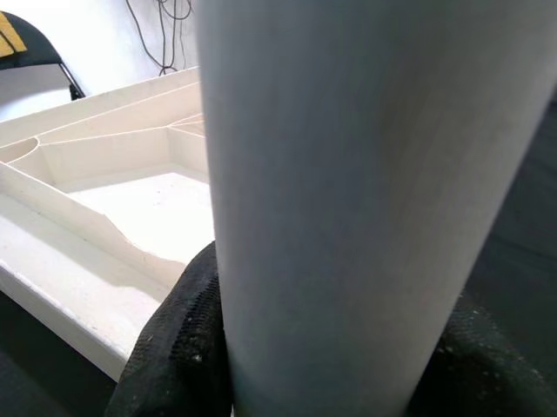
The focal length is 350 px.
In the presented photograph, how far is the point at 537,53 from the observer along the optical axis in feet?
0.136

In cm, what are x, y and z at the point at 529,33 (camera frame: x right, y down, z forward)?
(2.8, -1.9, 4.0)

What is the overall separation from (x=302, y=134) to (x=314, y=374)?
0.121 feet

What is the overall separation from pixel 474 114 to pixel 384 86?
12 millimetres

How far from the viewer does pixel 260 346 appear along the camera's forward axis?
0.056 metres

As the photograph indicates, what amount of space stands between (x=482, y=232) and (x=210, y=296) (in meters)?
0.047

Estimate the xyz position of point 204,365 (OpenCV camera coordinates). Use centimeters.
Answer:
(-1.2, 2.6, 5.6)

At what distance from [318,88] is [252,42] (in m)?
0.010

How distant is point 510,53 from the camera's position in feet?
0.132

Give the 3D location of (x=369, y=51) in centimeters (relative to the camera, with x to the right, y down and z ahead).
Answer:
(1.0, -1.7, 3.9)

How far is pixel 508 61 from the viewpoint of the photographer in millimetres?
41

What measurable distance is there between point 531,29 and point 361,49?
0.75 inches

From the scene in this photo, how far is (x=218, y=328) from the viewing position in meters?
0.061

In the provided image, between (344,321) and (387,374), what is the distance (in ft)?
0.043

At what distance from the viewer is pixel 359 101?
4.2cm

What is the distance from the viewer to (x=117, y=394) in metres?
0.054

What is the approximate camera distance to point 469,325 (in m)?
0.060

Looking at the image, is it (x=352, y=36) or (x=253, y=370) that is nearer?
(x=352, y=36)

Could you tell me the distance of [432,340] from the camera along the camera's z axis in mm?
57
